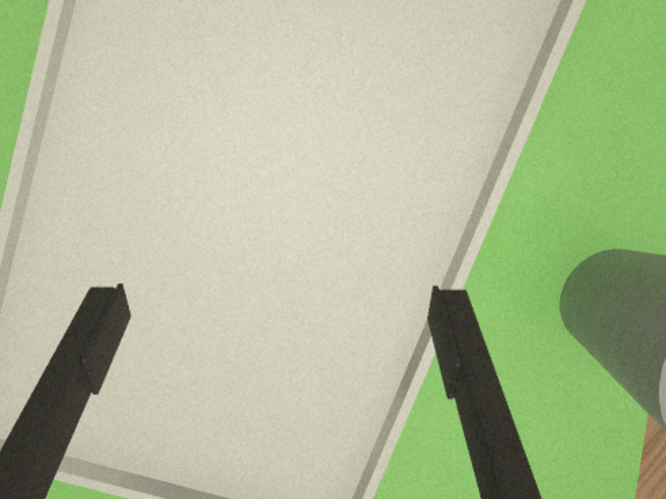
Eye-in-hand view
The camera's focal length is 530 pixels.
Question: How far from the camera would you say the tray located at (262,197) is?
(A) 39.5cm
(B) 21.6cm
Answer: B

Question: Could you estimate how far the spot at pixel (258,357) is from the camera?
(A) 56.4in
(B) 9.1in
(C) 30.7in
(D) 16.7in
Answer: B

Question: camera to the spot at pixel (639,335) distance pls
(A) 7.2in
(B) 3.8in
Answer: A

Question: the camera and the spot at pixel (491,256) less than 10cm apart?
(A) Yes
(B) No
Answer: B

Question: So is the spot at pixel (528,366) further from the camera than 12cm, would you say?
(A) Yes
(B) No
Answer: A

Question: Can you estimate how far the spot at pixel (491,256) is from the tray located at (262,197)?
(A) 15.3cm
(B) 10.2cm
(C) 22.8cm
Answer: B

